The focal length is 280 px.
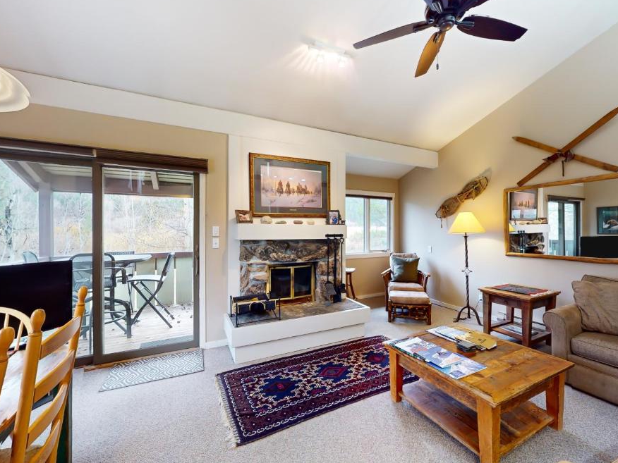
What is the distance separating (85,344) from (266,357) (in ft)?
6.04

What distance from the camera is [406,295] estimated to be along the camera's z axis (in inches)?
155

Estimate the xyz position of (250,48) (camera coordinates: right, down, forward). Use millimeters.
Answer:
(-531, -1724, 2666)

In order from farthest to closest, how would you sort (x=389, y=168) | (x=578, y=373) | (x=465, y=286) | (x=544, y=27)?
(x=389, y=168) → (x=465, y=286) → (x=544, y=27) → (x=578, y=373)

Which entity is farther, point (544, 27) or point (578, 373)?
point (544, 27)

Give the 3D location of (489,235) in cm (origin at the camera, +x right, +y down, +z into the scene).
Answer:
(268, 6, 393)

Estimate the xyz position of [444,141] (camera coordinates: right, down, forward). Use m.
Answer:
(2.27, -1.51, 4.49)

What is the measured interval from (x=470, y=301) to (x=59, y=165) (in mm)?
5426

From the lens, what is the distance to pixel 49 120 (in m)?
2.77

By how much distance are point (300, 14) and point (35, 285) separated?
2.88 meters

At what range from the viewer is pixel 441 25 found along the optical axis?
1821mm

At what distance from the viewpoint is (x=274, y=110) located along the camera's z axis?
3448mm

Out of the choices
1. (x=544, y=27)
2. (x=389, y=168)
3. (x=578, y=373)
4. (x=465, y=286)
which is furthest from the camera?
(x=389, y=168)

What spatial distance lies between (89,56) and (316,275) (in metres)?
3.22

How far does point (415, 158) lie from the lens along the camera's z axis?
456cm

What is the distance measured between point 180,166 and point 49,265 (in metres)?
1.45

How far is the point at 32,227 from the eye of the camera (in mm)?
2836

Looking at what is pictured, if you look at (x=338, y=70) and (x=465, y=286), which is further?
(x=465, y=286)

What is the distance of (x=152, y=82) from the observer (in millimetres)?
2920

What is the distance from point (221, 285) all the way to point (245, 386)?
1248 millimetres

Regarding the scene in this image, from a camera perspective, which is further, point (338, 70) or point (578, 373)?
point (338, 70)

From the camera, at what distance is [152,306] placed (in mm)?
3328

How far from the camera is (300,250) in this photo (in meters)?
3.75
